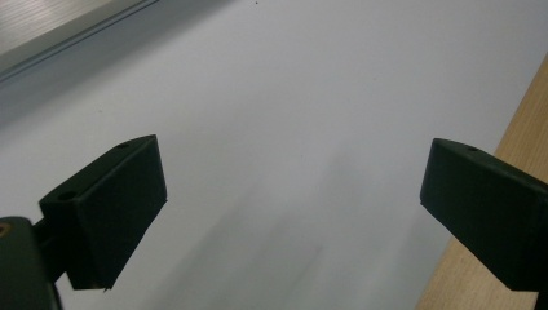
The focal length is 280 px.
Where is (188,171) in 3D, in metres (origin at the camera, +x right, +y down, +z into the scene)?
(-0.045, 0.008, 0.148)

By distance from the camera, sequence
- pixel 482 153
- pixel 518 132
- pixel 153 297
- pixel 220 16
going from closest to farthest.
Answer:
pixel 482 153 → pixel 153 297 → pixel 518 132 → pixel 220 16

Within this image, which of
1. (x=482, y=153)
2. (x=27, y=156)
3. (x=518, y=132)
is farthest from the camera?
(x=518, y=132)

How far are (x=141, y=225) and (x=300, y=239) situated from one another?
73mm

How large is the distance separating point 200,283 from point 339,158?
92 millimetres

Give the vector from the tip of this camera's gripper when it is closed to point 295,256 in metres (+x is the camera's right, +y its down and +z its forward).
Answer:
(0.000, 0.044, 0.015)

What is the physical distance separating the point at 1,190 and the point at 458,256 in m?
0.232

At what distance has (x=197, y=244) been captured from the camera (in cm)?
12.8

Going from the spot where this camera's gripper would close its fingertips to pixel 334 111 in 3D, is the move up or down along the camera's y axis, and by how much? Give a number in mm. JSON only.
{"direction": "up", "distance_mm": 29}

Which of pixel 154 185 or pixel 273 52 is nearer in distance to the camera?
pixel 154 185

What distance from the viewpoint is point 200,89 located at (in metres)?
0.178

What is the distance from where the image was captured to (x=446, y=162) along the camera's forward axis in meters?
0.083

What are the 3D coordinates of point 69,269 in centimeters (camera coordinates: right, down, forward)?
(-4.7, 2.6, 6.3)

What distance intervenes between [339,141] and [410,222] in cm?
5.6

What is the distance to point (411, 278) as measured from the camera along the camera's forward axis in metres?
0.123

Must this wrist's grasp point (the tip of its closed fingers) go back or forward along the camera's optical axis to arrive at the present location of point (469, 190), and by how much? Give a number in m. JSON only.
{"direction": "back", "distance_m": 0.037}

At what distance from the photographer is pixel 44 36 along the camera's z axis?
18.1 cm

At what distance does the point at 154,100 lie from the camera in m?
0.173

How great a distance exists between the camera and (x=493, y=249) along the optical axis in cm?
6.8

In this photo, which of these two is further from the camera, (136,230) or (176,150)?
(176,150)

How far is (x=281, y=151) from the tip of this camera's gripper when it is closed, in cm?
4.4

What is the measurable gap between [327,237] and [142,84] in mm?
146

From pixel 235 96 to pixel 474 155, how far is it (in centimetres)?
13.3

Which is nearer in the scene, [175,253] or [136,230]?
[136,230]

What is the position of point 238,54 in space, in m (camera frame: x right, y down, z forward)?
(-0.025, -0.070, 0.196)

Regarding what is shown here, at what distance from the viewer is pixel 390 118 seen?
17.0 centimetres

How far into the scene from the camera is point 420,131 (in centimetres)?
16.6
